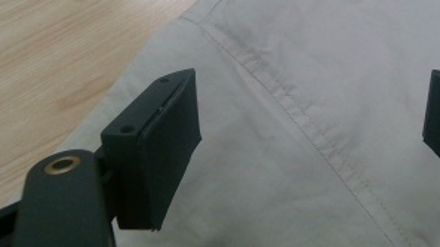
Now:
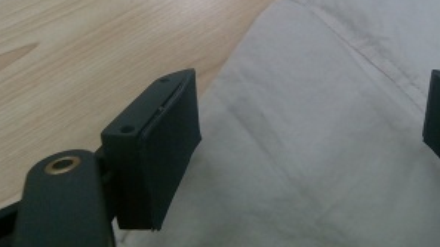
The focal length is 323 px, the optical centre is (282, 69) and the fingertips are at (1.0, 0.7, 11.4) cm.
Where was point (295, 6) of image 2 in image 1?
[189, 25]
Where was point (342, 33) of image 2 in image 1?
[230, 49]
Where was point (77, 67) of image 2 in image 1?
out of view
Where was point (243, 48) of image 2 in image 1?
[133, 67]
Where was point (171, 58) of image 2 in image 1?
[70, 78]
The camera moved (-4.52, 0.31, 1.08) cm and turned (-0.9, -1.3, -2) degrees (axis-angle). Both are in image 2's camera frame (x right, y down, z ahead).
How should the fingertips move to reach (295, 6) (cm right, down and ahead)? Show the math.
Match in image 1: (189, 25)
Lens distortion: small
Without the rotation = (189, 25) rotated by (0.9, 1.3, 2) degrees = (198, 17)
Shift in x = 198 - 295 = -97 px
Pixels from centre = 198 - 282 = -84 px
Depth = (focal length * move right - pixels from centre * move ahead) / shift = (323 * (-4.52) - (-84) * 1.08) / (-97) = (-1459.96 - (-90.72)) / (-97) = -1369.24 / (-97) = 14.1 cm
Right of the camera = (x - centre x) * depth / focal length = (295 - 282) * 14.1 / 323 = 0.6 cm
Down from the camera = (y - centre y) * depth / focal length = (6 - 69) * 14.1 / 323 = -2.8 cm
From the fingertips = (right, down, depth) - fingertips = (0.6, -2.8, 14.1) - (1.0, 0.7, 11.4) = (-0.4, -3.5, 2.7) cm
Would closing now pinch that exact spot? no
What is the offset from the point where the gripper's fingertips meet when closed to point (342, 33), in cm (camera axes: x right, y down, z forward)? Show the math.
Match in image 1: (230, 49)
Lens distortion: small
Without the rotation = (230, 49) rotated by (0.9, 1.3, 2) degrees = (238, 42)
Shift in x = 238 - 342 = -104 px
Pixels from centre = 238 - 282 = -44 px
Depth = (focal length * move right - pixels from centre * move ahead) / shift = (323 * (-4.52) - (-44) * 1.08) / (-104) = (-1459.96 - (-47.52)) / (-104) = -1412.44 / (-104) = 13.6 cm
Right of the camera = (x - centre x) * depth / focal length = (342 - 282) * 13.6 / 323 = 2.5 cm
Down from the camera = (y - centre y) * depth / focal length = (33 - 69) * 13.6 / 323 = -1.5 cm
From the fingertips = (right, down, depth) - fingertips = (2.5, -1.5, 13.6) - (1.0, 0.7, 11.4) = (1.5, -2.2, 2.2) cm
Would closing now pinch that exact spot? no
